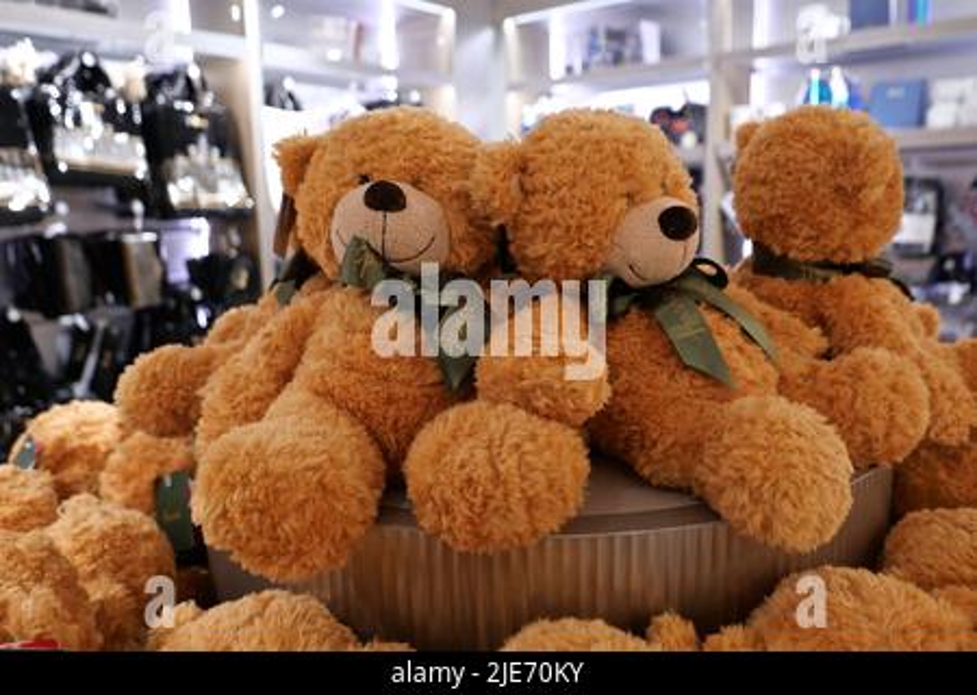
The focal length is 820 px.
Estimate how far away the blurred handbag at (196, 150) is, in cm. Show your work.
Endpoints: (177, 66), (207, 216)
Real size ≈ 39.4 cm
Apparent size = √((207 − 177)² + (216 − 66)²) = 153 px
Depth = focal length × real size / apparent size = 820 × 39.4 / 153 = 211.2 cm
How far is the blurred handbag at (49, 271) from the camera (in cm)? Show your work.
Endpoints: (9, 276), (91, 276)
Real size ≈ 19.2 cm
Apparent size = 91 − 9 = 82 px
Depth = focal length × real size / apparent size = 820 × 19.2 / 82 = 192.0 cm
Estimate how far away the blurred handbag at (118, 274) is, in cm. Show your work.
Endpoints: (90, 268), (164, 269)
Real size ≈ 18.5 cm
Apparent size = √((164 − 90)² + (269 − 268)²) = 74 px
Depth = focal length × real size / apparent size = 820 × 18.5 / 74 = 205.0 cm
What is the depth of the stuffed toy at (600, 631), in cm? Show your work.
Endpoints: (506, 640), (700, 638)
Real size ≈ 11.6 cm
Apparent size = √((700 − 506)² + (640 − 638)²) = 194 px
Depth = focal length × real size / apparent size = 820 × 11.6 / 194 = 49.0 cm
